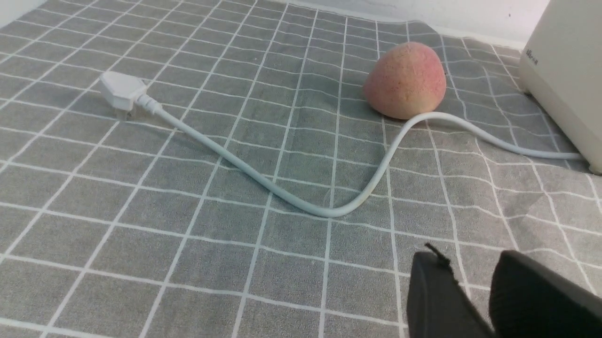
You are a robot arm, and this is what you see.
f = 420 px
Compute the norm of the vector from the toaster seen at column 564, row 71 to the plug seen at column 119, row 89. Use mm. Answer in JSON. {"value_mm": 448}
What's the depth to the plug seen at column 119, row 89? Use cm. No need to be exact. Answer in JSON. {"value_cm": 34}
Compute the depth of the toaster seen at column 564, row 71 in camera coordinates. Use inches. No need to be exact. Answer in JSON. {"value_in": 18}
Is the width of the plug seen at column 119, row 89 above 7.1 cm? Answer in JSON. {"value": false}
